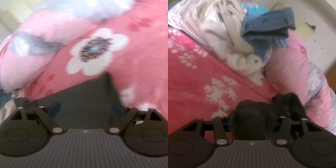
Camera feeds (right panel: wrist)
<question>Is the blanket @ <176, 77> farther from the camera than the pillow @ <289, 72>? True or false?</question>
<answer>false</answer>
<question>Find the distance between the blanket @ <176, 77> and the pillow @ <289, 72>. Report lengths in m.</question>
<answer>0.467 m</answer>
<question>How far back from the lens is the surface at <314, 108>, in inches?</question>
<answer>21.8 in</answer>
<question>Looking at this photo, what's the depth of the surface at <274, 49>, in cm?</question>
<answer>45.7 cm</answer>
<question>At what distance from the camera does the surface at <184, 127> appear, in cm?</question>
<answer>6.8 cm</answer>
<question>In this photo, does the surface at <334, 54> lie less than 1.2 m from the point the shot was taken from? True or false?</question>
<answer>false</answer>
